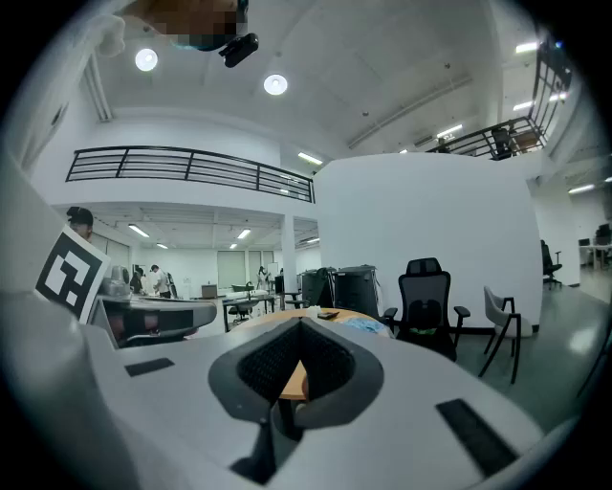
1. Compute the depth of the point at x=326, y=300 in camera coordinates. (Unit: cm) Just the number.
241
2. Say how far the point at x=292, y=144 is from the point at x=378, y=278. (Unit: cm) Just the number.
457
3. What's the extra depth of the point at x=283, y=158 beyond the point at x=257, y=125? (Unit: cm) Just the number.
169
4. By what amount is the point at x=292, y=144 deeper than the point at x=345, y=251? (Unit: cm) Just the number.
134
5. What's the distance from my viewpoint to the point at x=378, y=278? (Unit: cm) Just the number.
222
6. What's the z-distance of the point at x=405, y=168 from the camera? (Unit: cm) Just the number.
188
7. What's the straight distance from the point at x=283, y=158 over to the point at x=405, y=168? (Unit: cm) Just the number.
425
